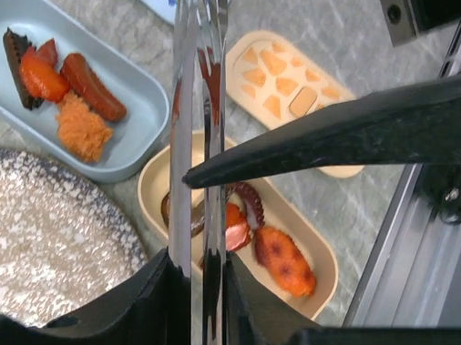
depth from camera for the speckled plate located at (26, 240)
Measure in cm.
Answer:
29 centimetres
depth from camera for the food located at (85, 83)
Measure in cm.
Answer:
30 centimetres
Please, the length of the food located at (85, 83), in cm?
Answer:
7 centimetres
